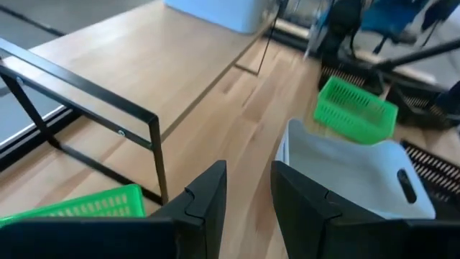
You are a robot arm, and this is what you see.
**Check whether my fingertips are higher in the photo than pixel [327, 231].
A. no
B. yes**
B

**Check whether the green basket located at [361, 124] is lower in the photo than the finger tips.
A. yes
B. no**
B

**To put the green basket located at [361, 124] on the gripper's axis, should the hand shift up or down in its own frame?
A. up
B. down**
B

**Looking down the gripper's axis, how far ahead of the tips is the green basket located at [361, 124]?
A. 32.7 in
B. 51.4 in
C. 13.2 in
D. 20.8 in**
C

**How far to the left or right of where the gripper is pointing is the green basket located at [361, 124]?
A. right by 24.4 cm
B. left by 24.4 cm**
A

